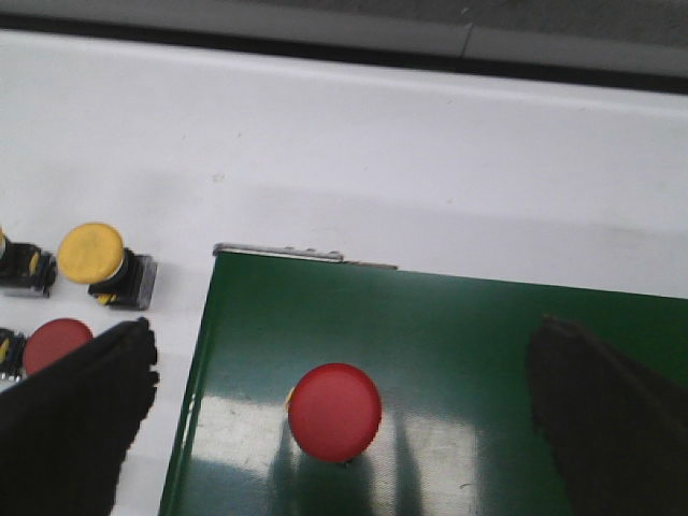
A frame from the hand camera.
Q: Estimate depth: the point at (517,490).
(A) 27.0 centimetres (B) 12.5 centimetres (C) 5.8 centimetres
A: A
Q: Estimate the distance that separates the point at (86,146) and the point at (269,429).
(A) 131.3 centimetres (B) 60.3 centimetres (C) 27.7 centimetres (D) 285.8 centimetres
A: C
Q: Which of the point at (611,55) and the point at (269,429) is at the greater distance from the camera?
(A) the point at (611,55) (B) the point at (269,429)
A: A
Q: Based on this photo, what's the distance between the point at (203,233) and the point at (611,55)?
(A) 22.9 centimetres (B) 34.3 centimetres
A: B
